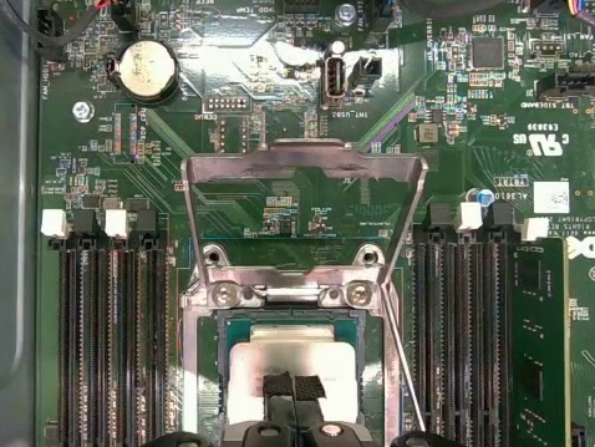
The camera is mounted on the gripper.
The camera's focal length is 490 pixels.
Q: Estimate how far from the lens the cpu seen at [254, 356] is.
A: 6.6in
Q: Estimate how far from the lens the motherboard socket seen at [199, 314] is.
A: 6.8in
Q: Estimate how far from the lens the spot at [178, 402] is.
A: 6.8in
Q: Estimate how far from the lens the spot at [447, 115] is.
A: 7.1in
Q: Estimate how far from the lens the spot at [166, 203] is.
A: 6.8in
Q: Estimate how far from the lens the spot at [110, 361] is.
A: 6.7in
